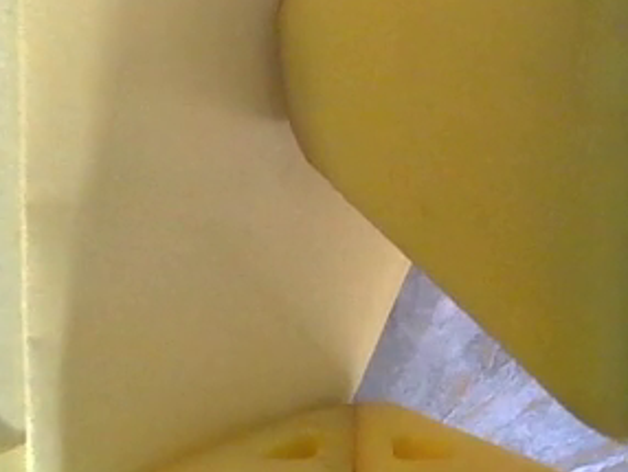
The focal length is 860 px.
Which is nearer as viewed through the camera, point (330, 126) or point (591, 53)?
point (591, 53)

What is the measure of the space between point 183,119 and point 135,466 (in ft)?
0.104

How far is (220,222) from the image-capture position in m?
0.076

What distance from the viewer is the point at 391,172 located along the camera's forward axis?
0.064m

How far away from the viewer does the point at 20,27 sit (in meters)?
0.062

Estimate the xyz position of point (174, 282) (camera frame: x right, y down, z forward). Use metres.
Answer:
(-0.012, 0.004, 0.076)

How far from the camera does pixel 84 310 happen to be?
0.236ft

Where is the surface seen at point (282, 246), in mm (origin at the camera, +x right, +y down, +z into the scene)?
(-3, 1, 81)

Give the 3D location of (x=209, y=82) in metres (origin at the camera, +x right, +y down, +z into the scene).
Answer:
(-0.009, -0.013, 0.071)

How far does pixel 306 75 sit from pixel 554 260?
0.027m

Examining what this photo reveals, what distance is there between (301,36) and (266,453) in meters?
0.038

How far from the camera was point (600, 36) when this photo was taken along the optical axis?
44mm

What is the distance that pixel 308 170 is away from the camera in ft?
0.262

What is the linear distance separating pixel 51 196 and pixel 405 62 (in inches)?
1.15

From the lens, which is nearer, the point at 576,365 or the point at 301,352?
the point at 576,365

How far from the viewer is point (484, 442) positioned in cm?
8.1

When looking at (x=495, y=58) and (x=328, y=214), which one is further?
(x=328, y=214)

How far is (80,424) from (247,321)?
0.055 feet

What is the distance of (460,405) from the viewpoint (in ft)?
0.357

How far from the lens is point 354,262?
0.087m
